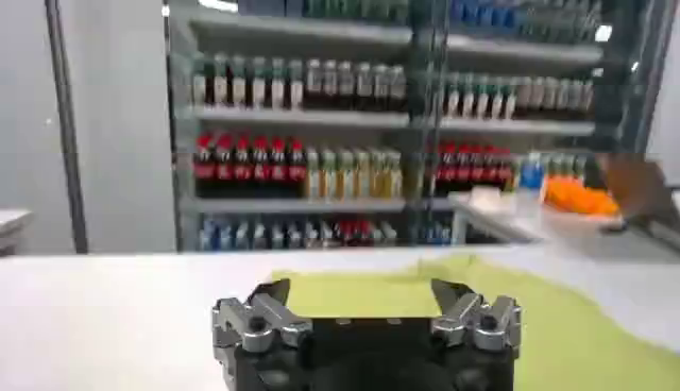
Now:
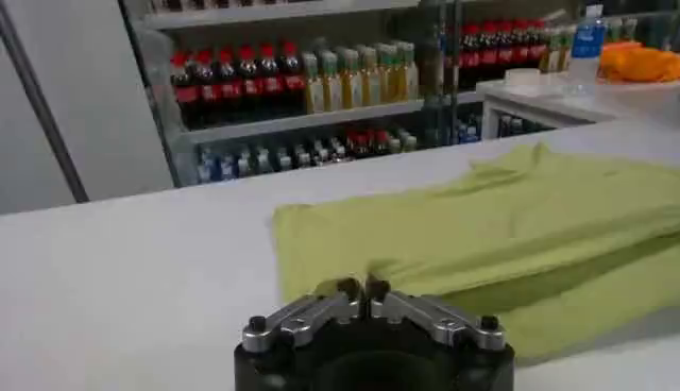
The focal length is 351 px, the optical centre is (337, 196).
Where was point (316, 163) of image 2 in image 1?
[305, 243]
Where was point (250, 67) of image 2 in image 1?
[261, 155]
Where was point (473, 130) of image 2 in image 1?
[447, 231]
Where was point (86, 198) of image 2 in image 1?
[85, 245]
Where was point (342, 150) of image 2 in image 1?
[330, 234]
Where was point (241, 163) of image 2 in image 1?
[239, 233]
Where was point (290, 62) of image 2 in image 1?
[296, 155]
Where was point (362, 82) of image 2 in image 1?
[354, 180]
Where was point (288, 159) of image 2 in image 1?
[281, 236]
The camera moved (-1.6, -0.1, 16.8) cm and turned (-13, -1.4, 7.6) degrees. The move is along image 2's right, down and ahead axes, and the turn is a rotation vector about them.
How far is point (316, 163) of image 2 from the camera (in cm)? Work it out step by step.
Same point in image 1: (305, 243)
Lens distortion: small
Without the rotation = (305, 243) rotated by (13, 1.4, -7.6) degrees = (315, 166)
Shift in y = 166 − 163 = 3 px, too small to triangulate
Depth ≈ 131.9 cm
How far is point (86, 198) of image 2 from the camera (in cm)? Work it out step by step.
Same point in image 1: (85, 245)
Lens distortion: small
Without the rotation = (85, 245) rotated by (13, 1.4, -7.6) degrees = (105, 196)
Shift in x = 105 − 86 = 19 px
Pixels from centre = 105 − 337 = -232 px
Depth = (focal length × move right − pixels from centre × move ahead) ÷ shift = (351 × (-1.6) − (-232) × 16.8) ÷ 19 = (-561.6 − (-3897.6)) ÷ 19 = 3336 ÷ 19 = 175.6 cm
